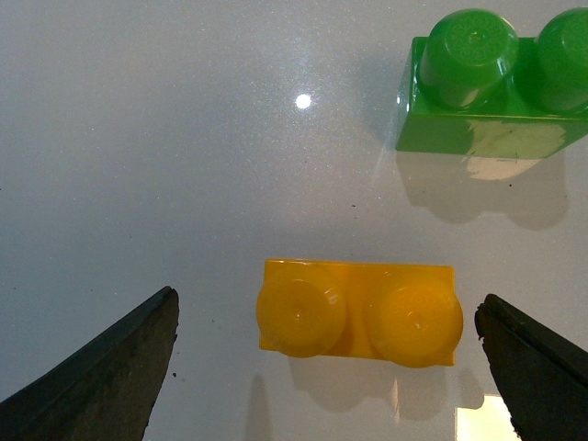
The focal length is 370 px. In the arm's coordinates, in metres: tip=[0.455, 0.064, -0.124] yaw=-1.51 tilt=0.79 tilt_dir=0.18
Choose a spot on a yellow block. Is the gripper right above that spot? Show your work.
Yellow block: at (358, 312)
Going straight down, the gripper lands at: (325, 302)
Offset right in the image ~ 0.010 m
Offset up in the image ~ -0.003 m
Image right, in the arm's axes = (cos(yaw), sin(yaw)) = (cos(-1.51), sin(-1.51)) = (0.061, -0.998)
Image up, in the arm's axes = (-sin(yaw), cos(yaw)) = (0.998, 0.061)
Move = offset right * image right + offset up * image up = 0.010 * (0.061, -0.998) + (-0.003) * (0.998, 0.061) = (-0.002, -0.010) m
Goal = tip + move = (0.455, 0.064) + (-0.002, -0.010) = (0.453, 0.054) m
Length of the move = sqrt((-0.002)**2 + (-0.010)**2) = 0.010 m
Lined up (within 0.02 m)? 0.010 < 0.02, so yes
